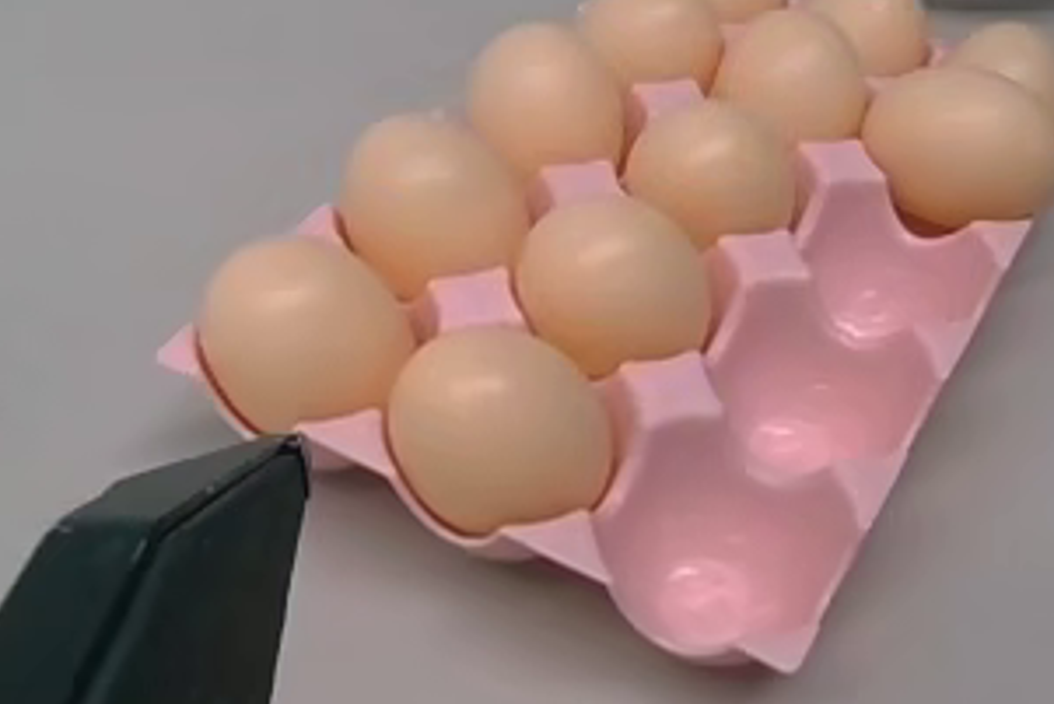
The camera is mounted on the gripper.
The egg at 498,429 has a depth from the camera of nine inches.
